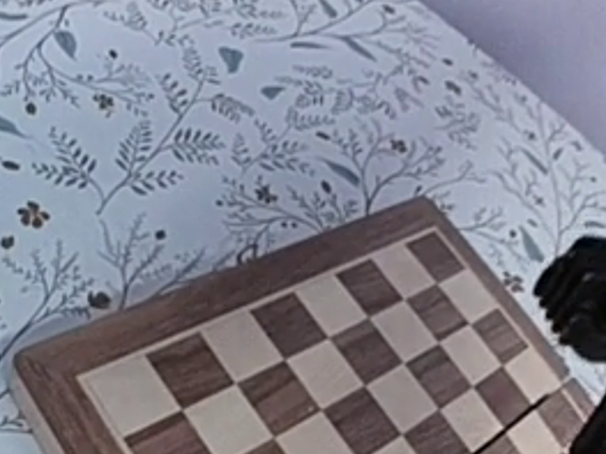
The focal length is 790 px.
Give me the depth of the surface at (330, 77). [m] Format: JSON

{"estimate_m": 0.587}

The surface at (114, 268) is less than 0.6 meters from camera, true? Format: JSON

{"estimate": true}

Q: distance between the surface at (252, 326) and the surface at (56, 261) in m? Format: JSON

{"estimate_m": 0.102}

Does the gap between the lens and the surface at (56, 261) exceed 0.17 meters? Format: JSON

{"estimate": true}

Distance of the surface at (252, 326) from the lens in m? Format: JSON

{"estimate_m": 0.369}

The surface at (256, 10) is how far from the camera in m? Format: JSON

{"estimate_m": 0.609}

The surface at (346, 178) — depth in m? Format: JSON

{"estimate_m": 0.514}

